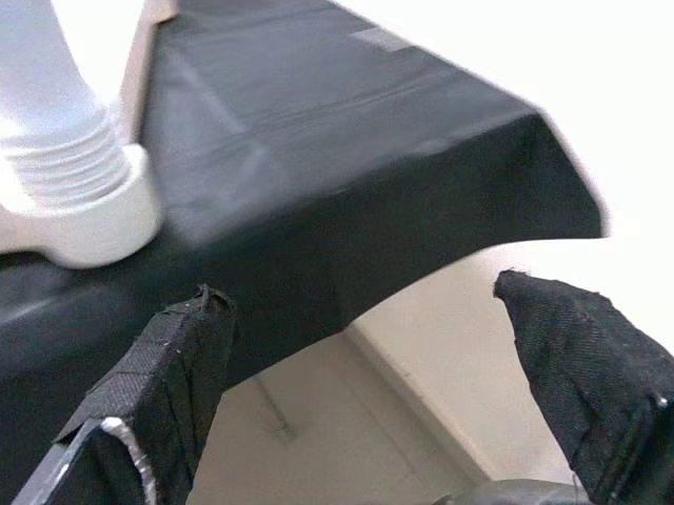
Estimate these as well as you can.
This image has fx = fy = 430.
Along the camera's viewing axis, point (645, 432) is 6 centimetres out.
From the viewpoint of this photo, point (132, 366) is 7 centimetres away.
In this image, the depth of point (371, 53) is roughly 45 centimetres.
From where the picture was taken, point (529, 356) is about 9 centimetres away.
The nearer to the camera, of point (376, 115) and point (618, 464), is point (618, 464).
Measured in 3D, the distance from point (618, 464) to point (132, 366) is 8 centimetres.
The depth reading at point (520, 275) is 10 centimetres.
